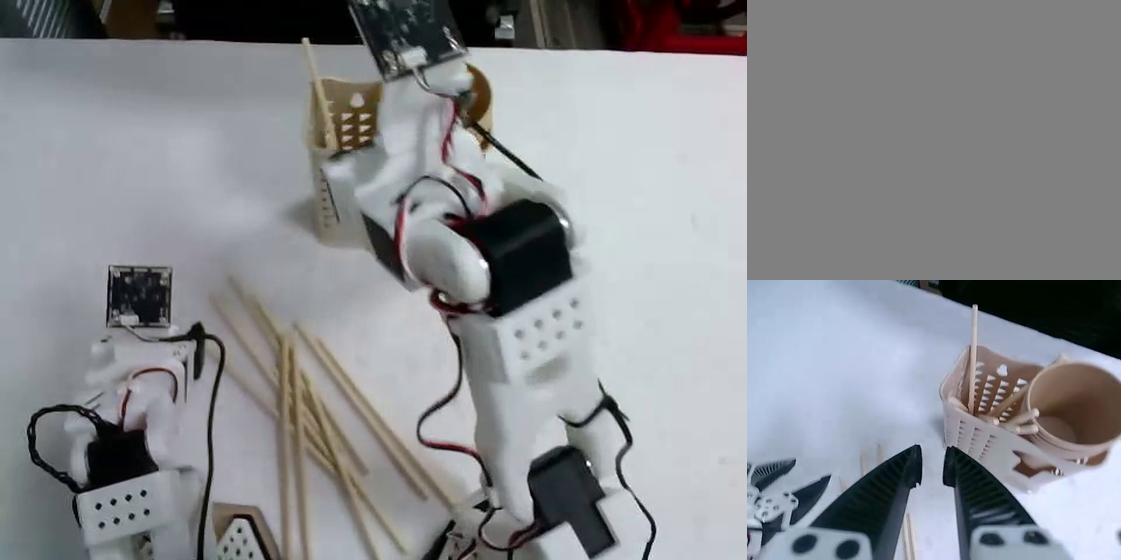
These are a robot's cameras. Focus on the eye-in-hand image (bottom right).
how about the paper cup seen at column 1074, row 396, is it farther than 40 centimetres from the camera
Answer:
No
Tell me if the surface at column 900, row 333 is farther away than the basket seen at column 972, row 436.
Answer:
Yes
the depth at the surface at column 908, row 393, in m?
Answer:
0.41 metres
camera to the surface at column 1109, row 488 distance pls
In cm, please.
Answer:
34 centimetres
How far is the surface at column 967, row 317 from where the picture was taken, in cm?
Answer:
47 centimetres
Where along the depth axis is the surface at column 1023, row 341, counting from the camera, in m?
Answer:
0.44 metres
